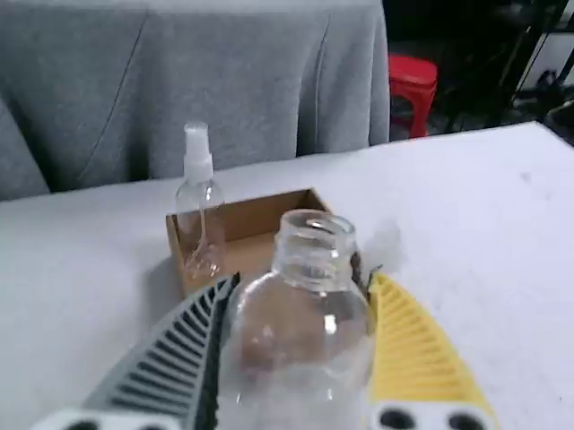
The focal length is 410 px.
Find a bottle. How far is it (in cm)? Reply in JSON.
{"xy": [298, 340], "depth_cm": 10.4}
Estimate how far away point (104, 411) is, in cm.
7.5
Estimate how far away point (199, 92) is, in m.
0.519
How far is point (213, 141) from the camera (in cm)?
57.5
